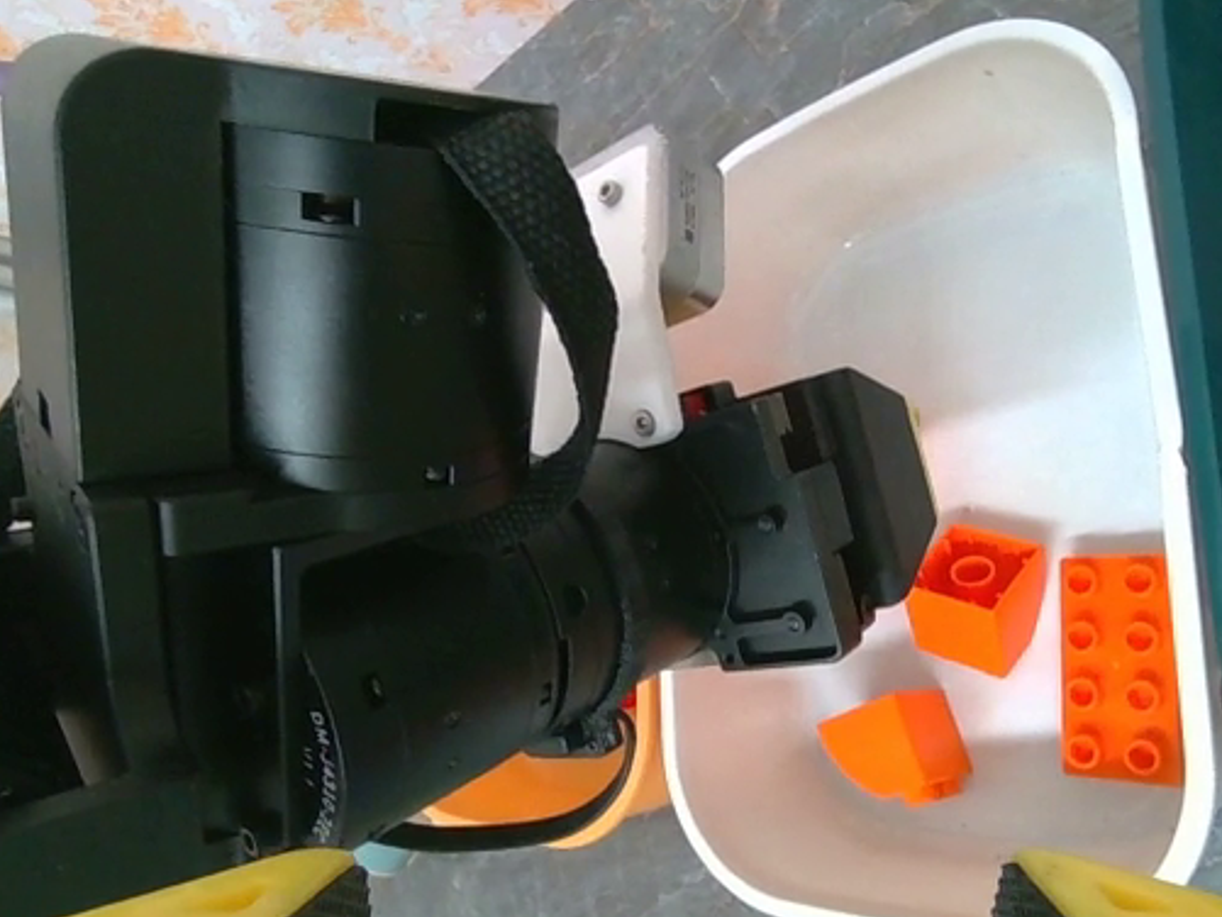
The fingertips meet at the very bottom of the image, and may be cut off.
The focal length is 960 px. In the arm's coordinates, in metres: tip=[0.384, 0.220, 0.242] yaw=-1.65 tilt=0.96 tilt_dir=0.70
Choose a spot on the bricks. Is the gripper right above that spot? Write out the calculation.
Bricks: pixel (1125, 667)
Going straight down, the gripper lands at: (1201, 786)
Error right in the picture ≈ -0.033 m
Error up in the picture ≈ 0.027 m
Picture right, in the arm's axes = (cos(yaw), sin(yaw)) = (cos(-1.65), sin(-1.65)) = (-0.079, -0.997)
Picture up, in the arm's axes = (-sin(yaw), cos(yaw)) = (0.997, -0.079)
Move = error right · picture right + error up · picture up = -0.033 · (-0.079, -0.997) + 0.027 · (0.997, -0.079) = (0.030, 0.031) m
New position = tip + move = (0.384, 0.220) + (0.030, 0.031) = (0.414, 0.251) m
Distance to move = √(0.030² + 0.031²) = 0.043 m
Lined up (within 0.02 m)? 0.043 ≥ 0.02, so no
